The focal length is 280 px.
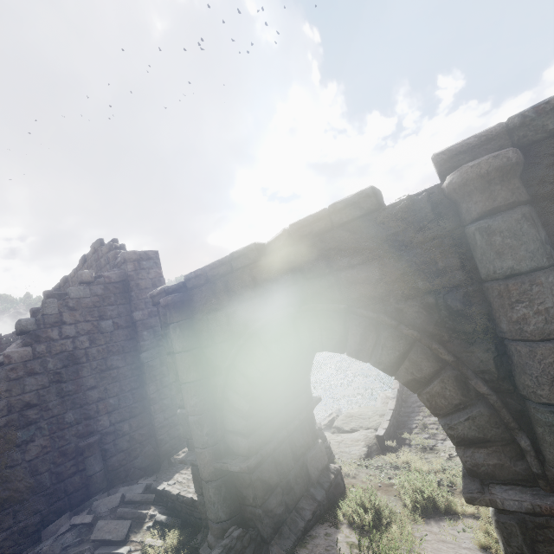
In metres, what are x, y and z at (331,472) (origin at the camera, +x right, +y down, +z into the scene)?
(1.36, 4.90, 6.95)

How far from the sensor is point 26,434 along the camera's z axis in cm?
721

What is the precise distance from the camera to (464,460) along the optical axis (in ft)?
10.7

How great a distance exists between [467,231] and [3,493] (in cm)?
1092

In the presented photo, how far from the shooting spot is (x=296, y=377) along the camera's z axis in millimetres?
6570

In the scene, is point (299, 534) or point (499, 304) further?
point (299, 534)

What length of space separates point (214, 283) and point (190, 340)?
1.35 m

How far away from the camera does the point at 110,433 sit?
27.9 feet

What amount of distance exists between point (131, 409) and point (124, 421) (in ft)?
1.29

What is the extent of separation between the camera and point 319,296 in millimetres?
4223

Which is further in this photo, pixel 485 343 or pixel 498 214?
pixel 485 343

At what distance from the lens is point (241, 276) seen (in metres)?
5.09

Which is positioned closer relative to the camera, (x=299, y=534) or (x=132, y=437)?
(x=299, y=534)

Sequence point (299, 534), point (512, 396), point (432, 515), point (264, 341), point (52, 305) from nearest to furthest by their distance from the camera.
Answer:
point (512, 396) < point (264, 341) < point (299, 534) < point (432, 515) < point (52, 305)

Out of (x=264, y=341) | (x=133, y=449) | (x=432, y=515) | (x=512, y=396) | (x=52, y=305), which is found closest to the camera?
(x=512, y=396)

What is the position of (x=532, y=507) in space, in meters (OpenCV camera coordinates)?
(2.52, 2.27, 2.72)

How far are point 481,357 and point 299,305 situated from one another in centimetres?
240

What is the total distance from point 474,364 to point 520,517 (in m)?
1.66

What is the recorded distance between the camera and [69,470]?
25.0ft

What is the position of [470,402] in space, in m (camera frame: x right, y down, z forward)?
(2.25, 1.46, 3.22)

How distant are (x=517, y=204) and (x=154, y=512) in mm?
9434

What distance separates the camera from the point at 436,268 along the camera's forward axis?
3334 mm

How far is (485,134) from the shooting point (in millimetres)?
2953
